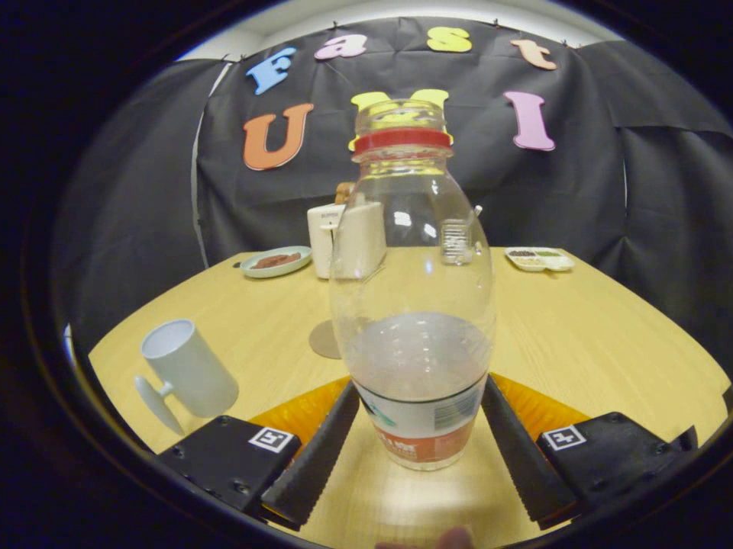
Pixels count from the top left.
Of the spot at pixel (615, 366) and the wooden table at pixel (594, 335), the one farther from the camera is the wooden table at pixel (594, 335).
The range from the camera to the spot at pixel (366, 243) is 8 cm.
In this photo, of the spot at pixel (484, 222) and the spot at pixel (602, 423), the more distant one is the spot at pixel (484, 222).
